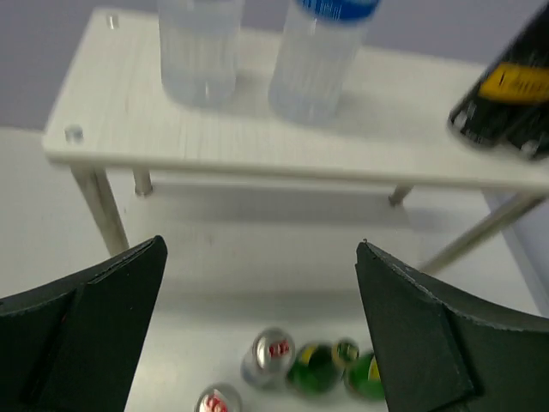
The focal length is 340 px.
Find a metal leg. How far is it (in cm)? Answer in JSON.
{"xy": [92, 180], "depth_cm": 28.0}
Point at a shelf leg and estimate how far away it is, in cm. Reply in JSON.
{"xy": [401, 192], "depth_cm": 62.4}
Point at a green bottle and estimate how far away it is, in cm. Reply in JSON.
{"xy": [363, 381], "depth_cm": 44.8}
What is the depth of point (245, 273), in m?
0.513
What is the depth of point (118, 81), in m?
0.284
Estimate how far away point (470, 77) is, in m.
0.409
